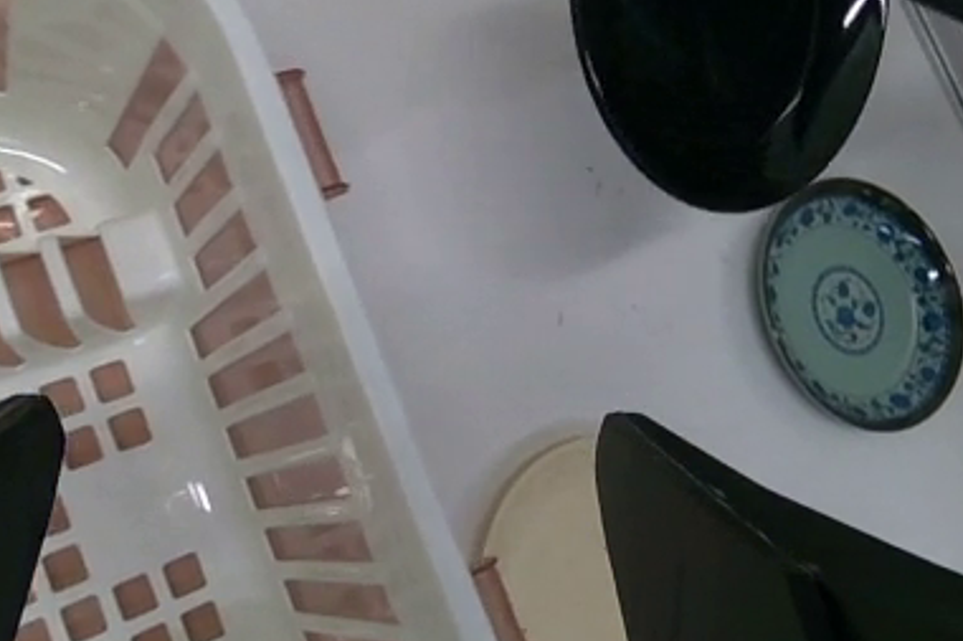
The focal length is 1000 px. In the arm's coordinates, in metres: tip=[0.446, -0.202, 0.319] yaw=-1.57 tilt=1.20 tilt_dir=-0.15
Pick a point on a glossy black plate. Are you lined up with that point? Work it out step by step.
Glossy black plate: pixel (726, 36)
Spot straight below the gripper: (110, 539)
Offset right in the picture: about 0.182 m
Offset up in the picture: about 0.169 m
Picture right, in the arm's axes = (cos(yaw), sin(yaw)) = (cos(-1.57), sin(-1.57)) = (0.001, -1.000)
Picture up, in the arm's axes = (-sin(yaw), cos(yaw)) = (1.000, 0.001)
Move = offset right * picture right + offset up * picture up = 0.182 * (0.001, -1.000) + 0.169 * (1.000, 0.001) = (0.169, -0.182) m
New position = tip + move = (0.446, -0.202) + (0.169, -0.182) = (0.615, -0.384) m
Length of the move = sqrt(0.169^2 + (-0.182)^2) = 0.248 m
Lined up (within 0.02 m)? 0.248 >= 0.02, so no
